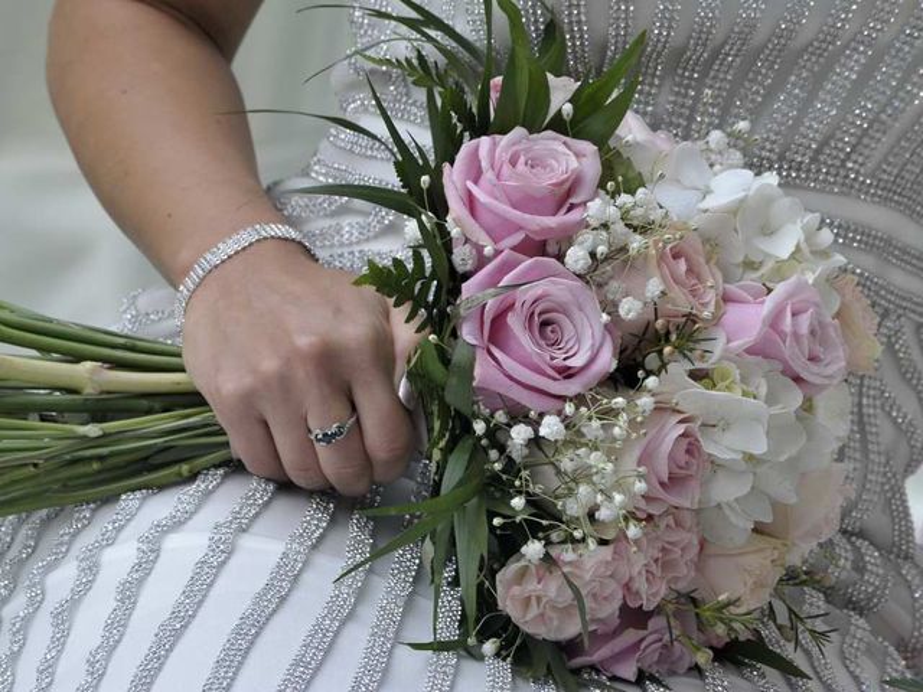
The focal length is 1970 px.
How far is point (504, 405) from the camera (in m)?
0.786
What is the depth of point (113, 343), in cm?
93.3
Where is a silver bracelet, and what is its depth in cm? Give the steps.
Position in the image: (225, 255)
Opposite edges: (176, 296), (284, 224)
Span in pixels = √((284 - 176)² + (296 - 224)²) = 130 px
Real span ≈ 6.1 cm
Distance from the camera = focal length × real span / span in pixels = 1970 × 6.1 / 130 = 92.4 cm
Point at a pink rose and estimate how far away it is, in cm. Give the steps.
Position in the image: (535, 335)
Opposite edges: (501, 254), (563, 405)
Span in pixels = √((563 - 501)² + (405 - 254)²) = 163 px
Real span ≈ 6.4 cm
Distance from the camera = focal length × real span / span in pixels = 1970 × 6.4 / 163 = 77.3 cm
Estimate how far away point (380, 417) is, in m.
0.859
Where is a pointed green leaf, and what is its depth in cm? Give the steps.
Position in the image: (333, 123)
Opposite edges: (247, 110), (397, 154)
Span in pixels = √((397 - 247)² + (154 - 110)²) = 156 px
Real span ≈ 6.6 cm
Distance from the camera = focal length × real span / span in pixels = 1970 × 6.6 / 156 = 83.3 cm
